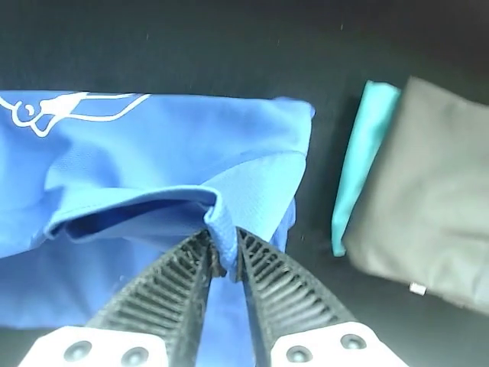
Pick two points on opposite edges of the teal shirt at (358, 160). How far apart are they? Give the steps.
Physical size: about 14.0 cm
Opposite edges: (331, 242), (384, 82)
Size in the image = sqrt((384 - 331)^2 + (242 - 82)^2) = 169 px
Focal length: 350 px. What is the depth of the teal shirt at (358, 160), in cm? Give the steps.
Depth = focal length * physical size / size in the image = 350 * 14.0 / 169 = 29.0 cm
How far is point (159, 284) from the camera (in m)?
0.10
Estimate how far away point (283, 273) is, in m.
0.10
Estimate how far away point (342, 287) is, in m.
0.30
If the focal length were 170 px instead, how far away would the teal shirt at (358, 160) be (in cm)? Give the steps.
Depth = focal length * physical size / size in the image = 170 * 14.0 / 169 = 14.1 cm
